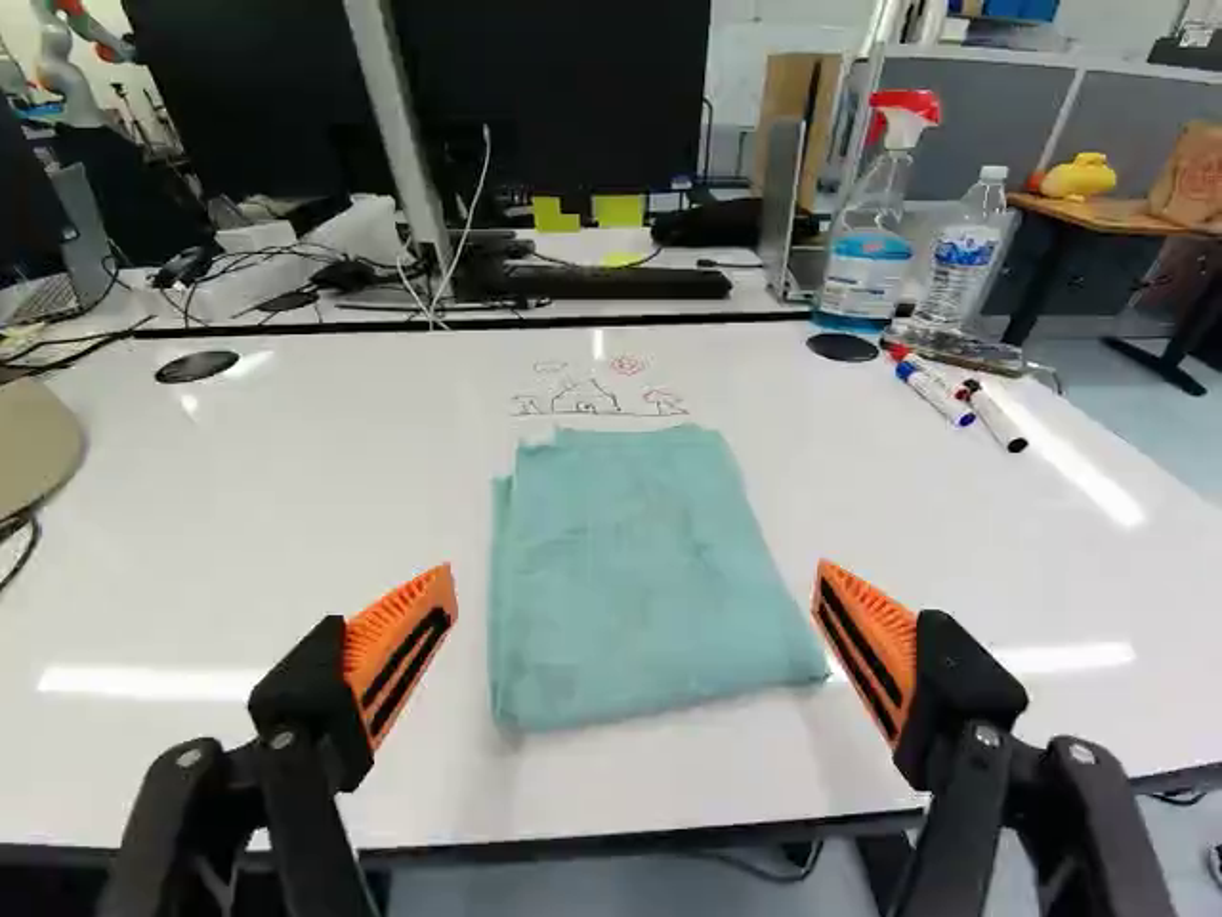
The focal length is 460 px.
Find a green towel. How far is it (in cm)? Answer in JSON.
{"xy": [631, 575], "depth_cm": 29.8}
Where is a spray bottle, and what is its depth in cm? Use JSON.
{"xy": [871, 239], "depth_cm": 57.6}
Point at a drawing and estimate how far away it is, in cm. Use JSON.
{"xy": [594, 396], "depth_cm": 50.8}
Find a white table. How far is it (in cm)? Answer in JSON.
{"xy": [251, 535], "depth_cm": 33.6}
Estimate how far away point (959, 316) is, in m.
0.602
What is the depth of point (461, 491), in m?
0.378
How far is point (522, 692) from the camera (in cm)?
23.6
